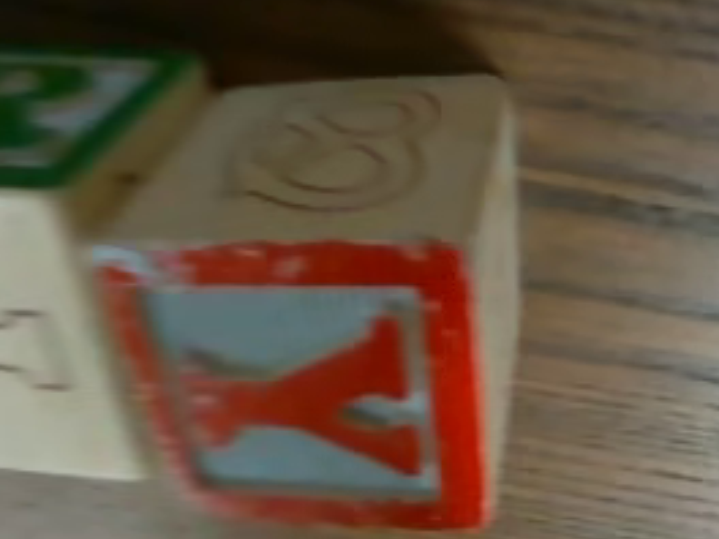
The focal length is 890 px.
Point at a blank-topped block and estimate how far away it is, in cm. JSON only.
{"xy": [311, 251], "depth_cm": 6.1}
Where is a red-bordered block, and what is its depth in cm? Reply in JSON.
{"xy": [298, 347], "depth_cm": 6.6}
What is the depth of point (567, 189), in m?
0.090
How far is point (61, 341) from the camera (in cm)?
7.1
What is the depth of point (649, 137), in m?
0.085
